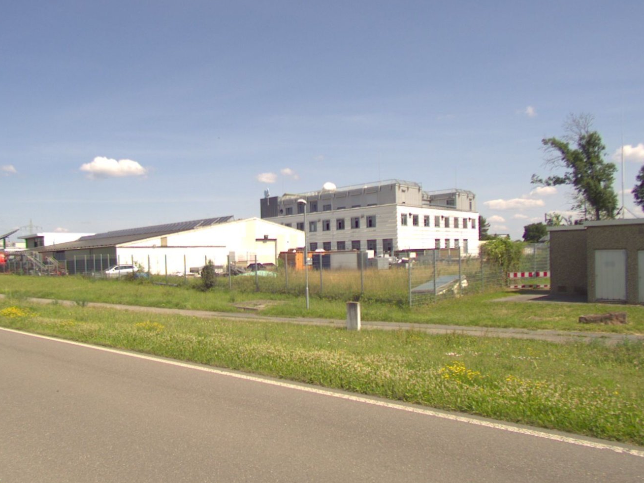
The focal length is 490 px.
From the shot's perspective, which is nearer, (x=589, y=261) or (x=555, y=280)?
(x=589, y=261)

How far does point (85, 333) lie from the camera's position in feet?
32.8

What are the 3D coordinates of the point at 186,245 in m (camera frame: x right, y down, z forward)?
(-16.24, 0.47, 57.35)

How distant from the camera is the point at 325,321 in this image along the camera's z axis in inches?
795

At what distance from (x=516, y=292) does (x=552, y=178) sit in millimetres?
46723

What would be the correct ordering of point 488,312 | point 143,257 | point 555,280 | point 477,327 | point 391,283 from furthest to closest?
point 143,257
point 555,280
point 391,283
point 488,312
point 477,327

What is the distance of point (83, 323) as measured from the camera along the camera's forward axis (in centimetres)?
1256

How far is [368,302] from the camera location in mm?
23168

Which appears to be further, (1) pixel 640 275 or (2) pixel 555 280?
(2) pixel 555 280

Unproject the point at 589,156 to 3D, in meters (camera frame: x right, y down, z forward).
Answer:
(32.99, -10.19, 66.37)

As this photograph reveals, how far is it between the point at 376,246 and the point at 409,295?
186 feet

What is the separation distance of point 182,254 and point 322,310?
38876 millimetres

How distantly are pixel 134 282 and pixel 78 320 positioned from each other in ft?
86.7

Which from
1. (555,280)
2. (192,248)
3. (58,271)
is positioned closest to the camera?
(555,280)

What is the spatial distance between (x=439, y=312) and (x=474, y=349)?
37.6 feet

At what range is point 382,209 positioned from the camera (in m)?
77.7

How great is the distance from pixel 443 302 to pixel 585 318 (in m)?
6.91

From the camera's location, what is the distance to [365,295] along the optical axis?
23.5 metres

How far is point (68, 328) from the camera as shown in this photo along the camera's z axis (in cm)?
1101

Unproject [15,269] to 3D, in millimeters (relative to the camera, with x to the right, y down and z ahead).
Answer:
(-39422, 3443, 58854)

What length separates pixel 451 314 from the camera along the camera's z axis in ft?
67.8

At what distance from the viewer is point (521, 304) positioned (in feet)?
71.8

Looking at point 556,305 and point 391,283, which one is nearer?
point 556,305
